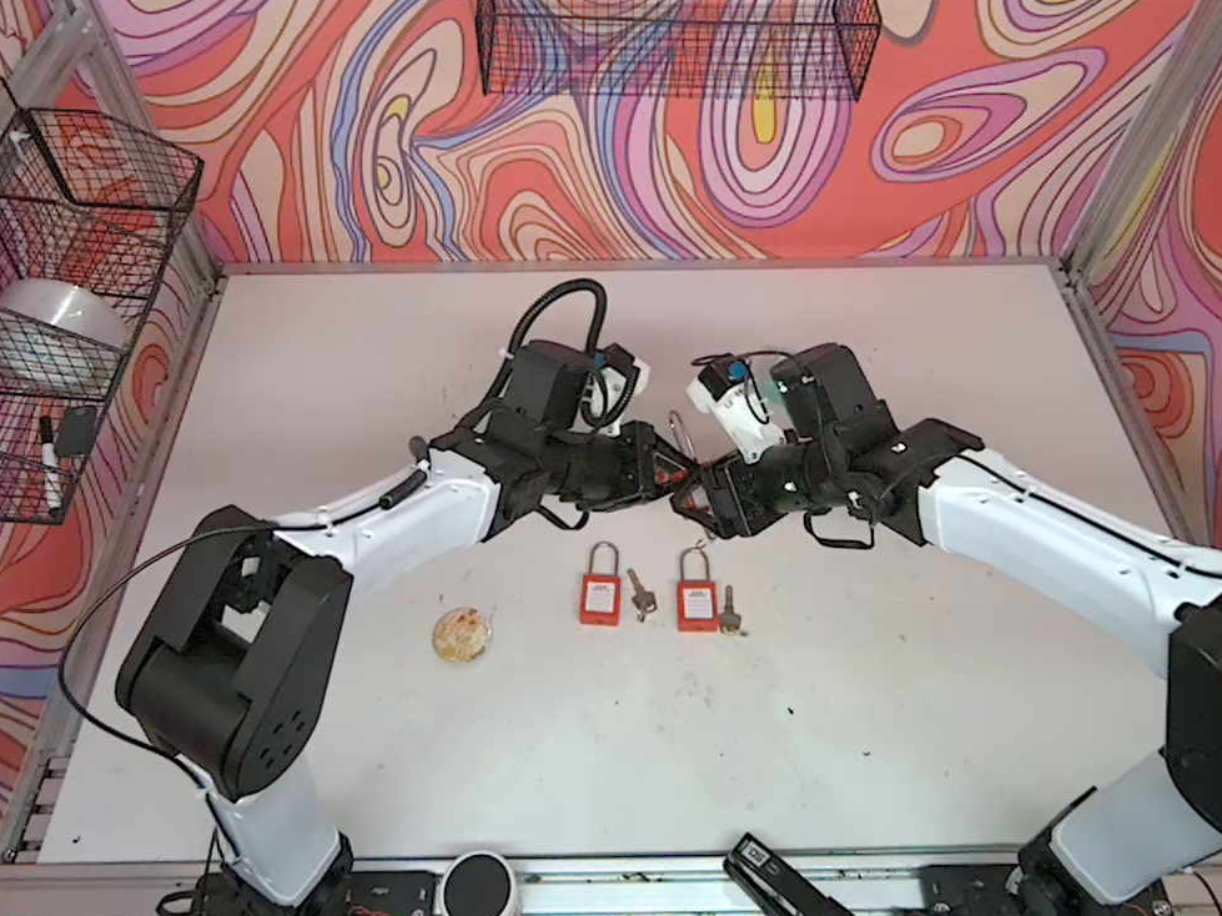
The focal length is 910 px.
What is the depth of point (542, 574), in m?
0.94
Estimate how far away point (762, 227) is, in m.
1.25
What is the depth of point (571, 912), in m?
0.76
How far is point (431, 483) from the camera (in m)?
0.61
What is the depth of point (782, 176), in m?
1.19
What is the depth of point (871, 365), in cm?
113.8
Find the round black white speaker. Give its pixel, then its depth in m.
(479, 891), 0.713 m
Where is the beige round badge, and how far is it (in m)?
(459, 634), 0.899 m
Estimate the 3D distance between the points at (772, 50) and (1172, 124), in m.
0.49
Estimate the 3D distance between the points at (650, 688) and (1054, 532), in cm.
45.5
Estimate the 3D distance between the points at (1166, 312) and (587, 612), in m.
0.79
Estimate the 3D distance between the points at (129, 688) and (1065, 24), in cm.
109.8
